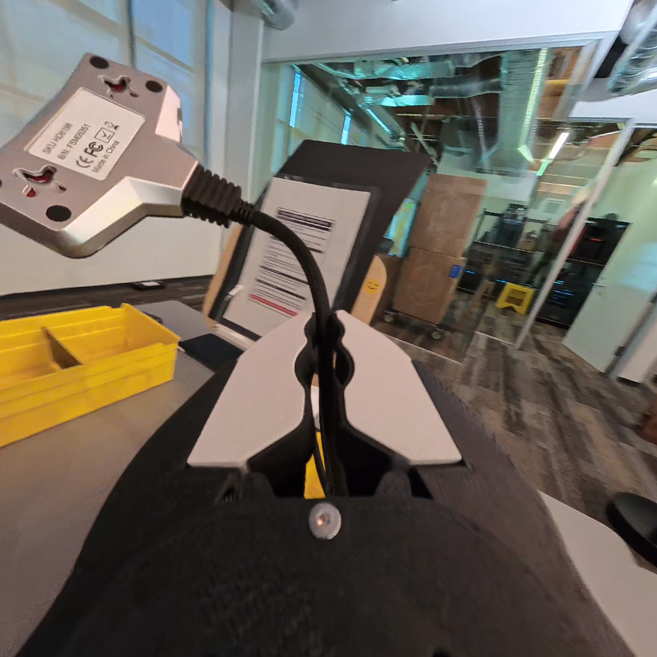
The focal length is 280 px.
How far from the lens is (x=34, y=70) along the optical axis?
1.940 metres

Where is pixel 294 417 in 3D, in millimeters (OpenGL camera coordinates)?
(-9, -24, -74)

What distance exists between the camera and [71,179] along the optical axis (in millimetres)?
101

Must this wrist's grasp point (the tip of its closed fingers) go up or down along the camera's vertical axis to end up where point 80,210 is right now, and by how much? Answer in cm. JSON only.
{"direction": "up", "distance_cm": 3.5}

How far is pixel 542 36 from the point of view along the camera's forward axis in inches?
72.17

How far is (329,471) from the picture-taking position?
125 millimetres

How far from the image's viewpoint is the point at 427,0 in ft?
6.856

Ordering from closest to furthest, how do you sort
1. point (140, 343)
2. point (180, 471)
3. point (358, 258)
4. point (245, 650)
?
point (245, 650) → point (180, 471) → point (358, 258) → point (140, 343)

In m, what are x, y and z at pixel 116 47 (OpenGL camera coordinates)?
(-1.725, 2.288, -2.246)

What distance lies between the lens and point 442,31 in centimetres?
208.9

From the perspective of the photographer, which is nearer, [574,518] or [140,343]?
[574,518]

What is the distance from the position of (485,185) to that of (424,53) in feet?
3.863

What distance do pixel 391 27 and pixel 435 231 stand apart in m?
1.671

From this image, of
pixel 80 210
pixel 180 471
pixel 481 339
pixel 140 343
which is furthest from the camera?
pixel 481 339

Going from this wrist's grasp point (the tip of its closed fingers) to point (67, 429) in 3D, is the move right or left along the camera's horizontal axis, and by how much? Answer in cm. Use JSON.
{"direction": "left", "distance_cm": 40.6}

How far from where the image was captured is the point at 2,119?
1895mm

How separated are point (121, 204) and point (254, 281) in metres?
0.421

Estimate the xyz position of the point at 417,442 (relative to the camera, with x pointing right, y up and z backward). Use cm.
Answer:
(2.2, -2.8, -6.8)

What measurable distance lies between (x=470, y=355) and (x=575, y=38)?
246.5 cm

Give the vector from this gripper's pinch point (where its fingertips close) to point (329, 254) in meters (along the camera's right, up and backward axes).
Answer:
(0.003, 0.116, -0.312)

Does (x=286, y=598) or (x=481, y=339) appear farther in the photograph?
(x=481, y=339)

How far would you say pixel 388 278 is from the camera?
10.965 feet

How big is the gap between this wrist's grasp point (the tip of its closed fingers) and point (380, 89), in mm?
4722

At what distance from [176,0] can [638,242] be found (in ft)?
17.703

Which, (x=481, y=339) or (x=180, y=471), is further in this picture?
(x=481, y=339)

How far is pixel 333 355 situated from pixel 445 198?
3111 mm

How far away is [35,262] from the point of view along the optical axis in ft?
7.301
